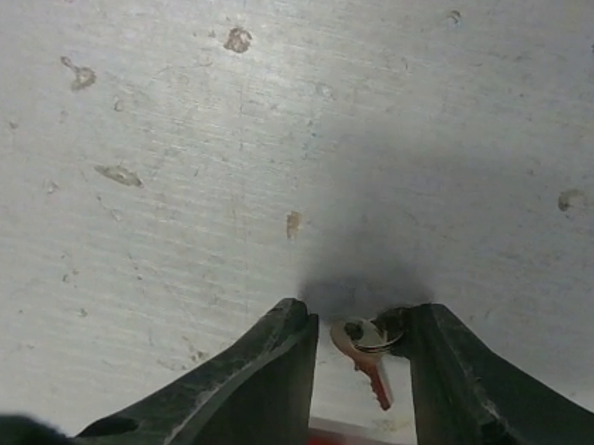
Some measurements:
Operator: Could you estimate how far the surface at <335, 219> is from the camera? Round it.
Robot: approximately 14 cm
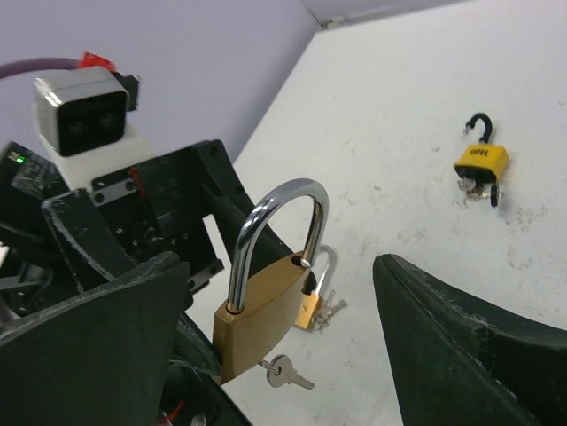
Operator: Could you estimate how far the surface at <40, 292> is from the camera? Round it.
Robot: approximately 31 cm
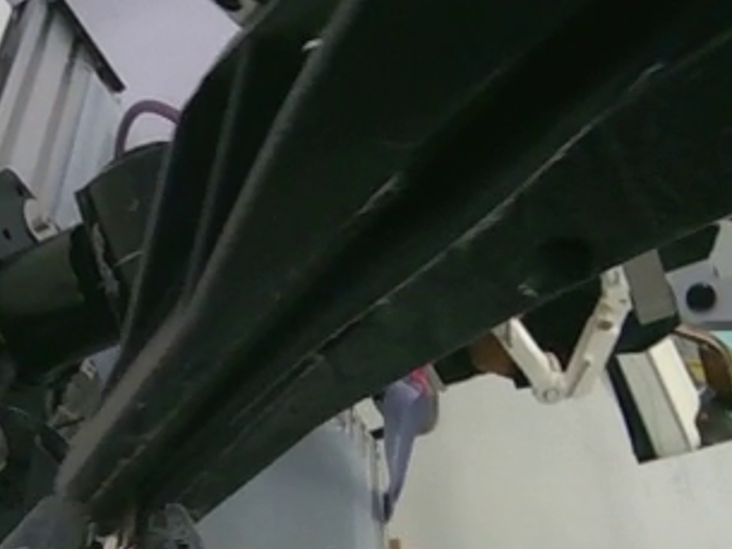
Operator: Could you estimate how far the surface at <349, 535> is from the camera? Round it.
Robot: approximately 91 cm
